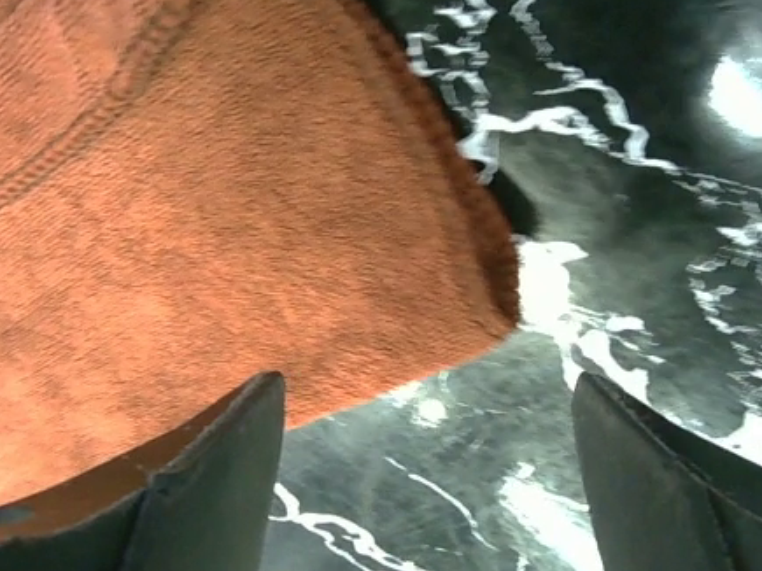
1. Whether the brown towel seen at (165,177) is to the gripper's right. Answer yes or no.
No.
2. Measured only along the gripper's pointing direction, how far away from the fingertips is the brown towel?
55 millimeters.
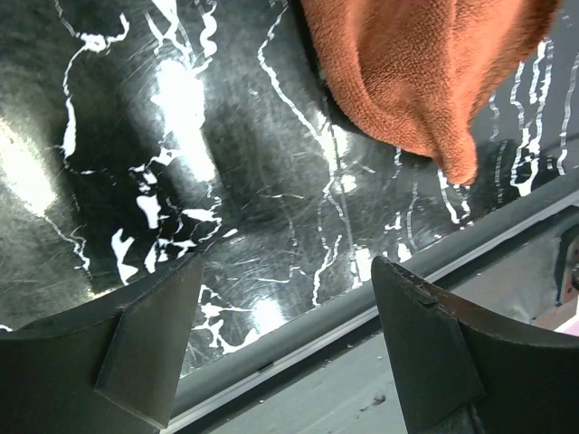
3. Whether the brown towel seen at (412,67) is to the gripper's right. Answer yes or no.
Yes.
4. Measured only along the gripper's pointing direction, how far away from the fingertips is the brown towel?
55 millimeters.
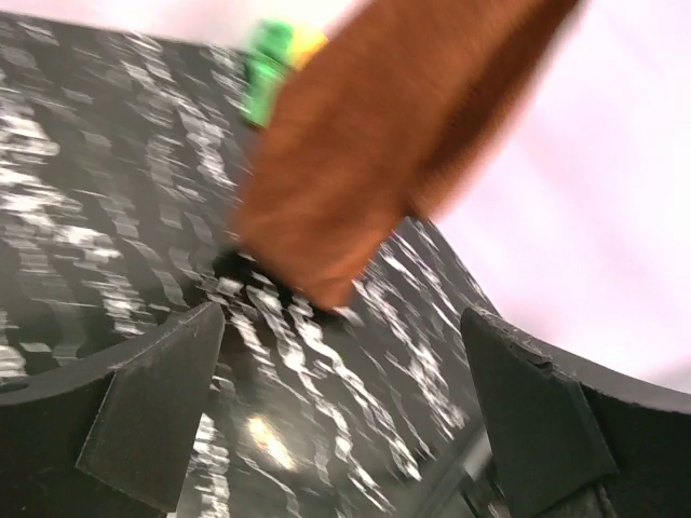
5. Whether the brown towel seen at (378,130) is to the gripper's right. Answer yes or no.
Yes.
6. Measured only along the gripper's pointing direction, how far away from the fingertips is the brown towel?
208 millimeters.
